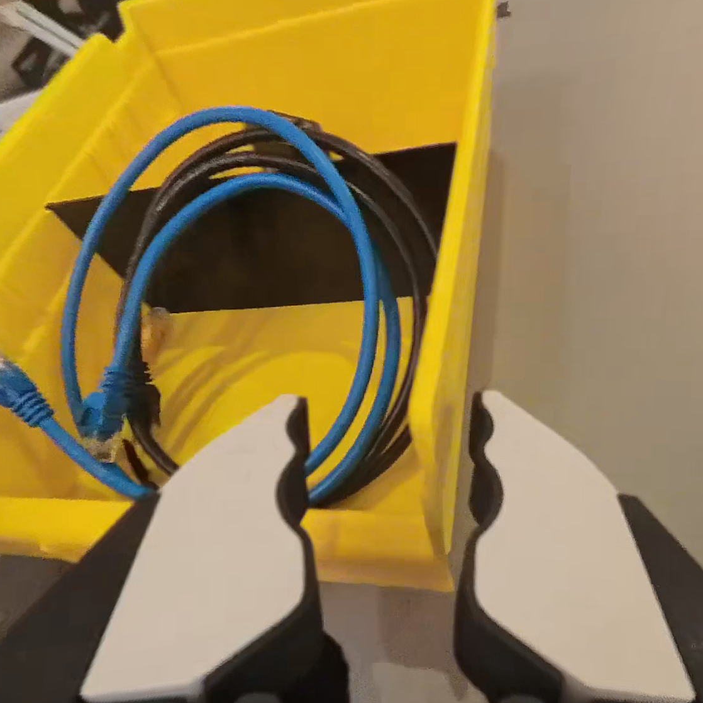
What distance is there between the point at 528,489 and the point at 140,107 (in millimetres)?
325

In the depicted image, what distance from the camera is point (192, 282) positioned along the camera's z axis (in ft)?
0.948

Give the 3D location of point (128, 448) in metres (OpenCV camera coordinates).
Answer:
(-0.100, 0.047, 0.234)

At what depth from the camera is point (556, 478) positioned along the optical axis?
0.296 feet

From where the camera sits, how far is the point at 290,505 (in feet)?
0.310

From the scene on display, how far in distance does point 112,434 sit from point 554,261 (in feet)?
0.716

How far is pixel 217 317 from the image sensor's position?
0.983 feet

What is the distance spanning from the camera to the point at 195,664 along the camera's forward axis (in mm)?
59

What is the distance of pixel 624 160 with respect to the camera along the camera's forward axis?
0.288m

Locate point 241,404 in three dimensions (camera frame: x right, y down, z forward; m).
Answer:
(-0.053, 0.029, 0.253)

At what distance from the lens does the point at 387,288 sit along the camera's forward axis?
20.2 cm

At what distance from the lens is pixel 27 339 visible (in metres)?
0.242

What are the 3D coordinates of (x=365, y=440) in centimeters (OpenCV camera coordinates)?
(0.5, 3.3, 17.7)

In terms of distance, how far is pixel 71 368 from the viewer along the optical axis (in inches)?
9.10
